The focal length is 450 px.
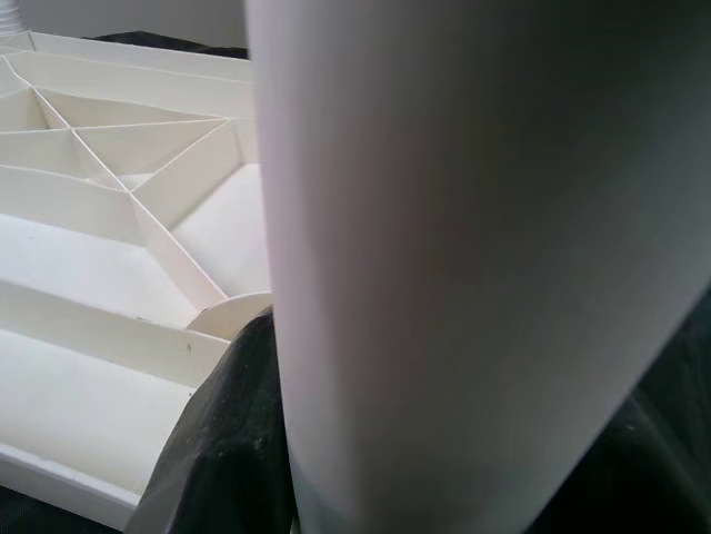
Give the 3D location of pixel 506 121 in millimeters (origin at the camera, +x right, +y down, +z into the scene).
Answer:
(14, -13, 42)

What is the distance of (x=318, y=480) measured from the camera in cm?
6.1

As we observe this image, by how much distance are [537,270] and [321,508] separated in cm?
4.3

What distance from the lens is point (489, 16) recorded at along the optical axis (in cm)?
3.8

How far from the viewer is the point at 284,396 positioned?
0.06 m

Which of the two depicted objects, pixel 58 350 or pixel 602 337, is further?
pixel 58 350

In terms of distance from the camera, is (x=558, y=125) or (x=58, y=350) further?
(x=58, y=350)

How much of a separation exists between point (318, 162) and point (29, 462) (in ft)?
0.36

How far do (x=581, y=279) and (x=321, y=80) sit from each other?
0.04 m

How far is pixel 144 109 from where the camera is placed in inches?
11.57

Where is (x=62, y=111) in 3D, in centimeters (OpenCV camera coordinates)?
(-19.3, -9.8, 29.6)

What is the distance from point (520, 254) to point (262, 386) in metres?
0.04

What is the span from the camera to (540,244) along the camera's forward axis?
0.156 feet

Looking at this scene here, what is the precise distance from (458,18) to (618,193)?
0.076 feet

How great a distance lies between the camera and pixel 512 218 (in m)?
0.05

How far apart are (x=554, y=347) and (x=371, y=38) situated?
40 mm

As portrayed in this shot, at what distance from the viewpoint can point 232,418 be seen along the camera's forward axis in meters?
0.06

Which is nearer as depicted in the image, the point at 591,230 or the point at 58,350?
the point at 591,230

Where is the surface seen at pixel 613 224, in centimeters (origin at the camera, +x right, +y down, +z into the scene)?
(2.7, -0.4, 4.7)

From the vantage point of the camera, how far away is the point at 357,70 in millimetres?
43

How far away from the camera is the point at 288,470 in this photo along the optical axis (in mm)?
63
